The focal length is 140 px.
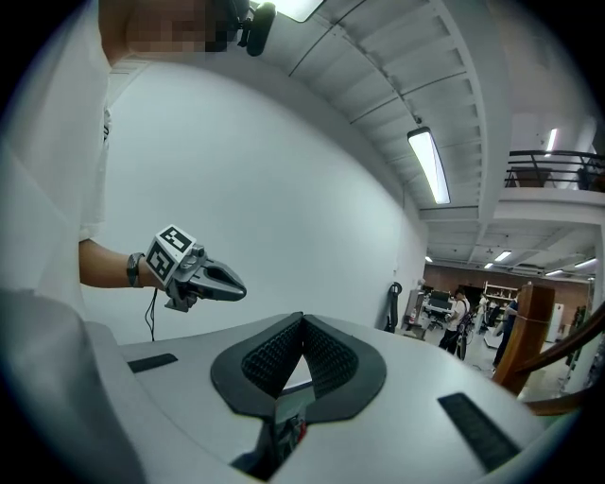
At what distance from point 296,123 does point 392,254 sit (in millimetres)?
1740

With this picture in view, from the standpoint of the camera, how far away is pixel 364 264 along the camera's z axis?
1288 millimetres

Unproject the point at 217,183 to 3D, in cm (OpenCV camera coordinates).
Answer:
(-42.3, -29.1, 61.0)

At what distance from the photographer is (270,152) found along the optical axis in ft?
2.442

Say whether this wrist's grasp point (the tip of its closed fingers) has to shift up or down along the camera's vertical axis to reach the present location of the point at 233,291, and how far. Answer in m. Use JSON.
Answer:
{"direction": "down", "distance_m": 0.036}

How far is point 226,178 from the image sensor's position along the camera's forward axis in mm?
630

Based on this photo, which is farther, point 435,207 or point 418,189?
point 435,207

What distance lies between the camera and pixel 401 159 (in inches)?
54.03

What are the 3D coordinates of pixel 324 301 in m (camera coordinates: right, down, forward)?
(0.157, 0.443, 1.037)

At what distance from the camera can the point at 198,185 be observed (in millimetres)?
559

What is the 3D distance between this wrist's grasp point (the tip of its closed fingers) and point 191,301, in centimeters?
25.4

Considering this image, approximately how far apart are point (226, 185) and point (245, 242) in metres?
0.305

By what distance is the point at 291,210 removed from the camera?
2.775ft

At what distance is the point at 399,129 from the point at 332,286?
160.6cm

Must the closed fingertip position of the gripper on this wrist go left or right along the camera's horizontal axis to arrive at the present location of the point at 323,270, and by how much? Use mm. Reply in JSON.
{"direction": "right", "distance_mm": 148}

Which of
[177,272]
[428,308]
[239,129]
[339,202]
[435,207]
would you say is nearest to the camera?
[177,272]

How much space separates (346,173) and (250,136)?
0.786m

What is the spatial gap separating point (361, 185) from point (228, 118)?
1150 mm

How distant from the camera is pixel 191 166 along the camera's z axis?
52.8 cm

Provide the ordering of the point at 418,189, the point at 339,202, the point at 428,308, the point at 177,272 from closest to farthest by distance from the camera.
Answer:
the point at 177,272, the point at 339,202, the point at 418,189, the point at 428,308

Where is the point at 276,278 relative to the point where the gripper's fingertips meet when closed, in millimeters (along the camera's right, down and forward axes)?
(-155, 155, 709)

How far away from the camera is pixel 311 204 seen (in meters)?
0.922

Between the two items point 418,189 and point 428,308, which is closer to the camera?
point 418,189

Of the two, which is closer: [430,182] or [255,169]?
[255,169]

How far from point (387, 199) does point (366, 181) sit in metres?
0.452

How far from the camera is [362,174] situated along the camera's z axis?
122.1cm

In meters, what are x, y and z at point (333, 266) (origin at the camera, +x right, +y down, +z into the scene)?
(0.220, 0.175, 1.058)
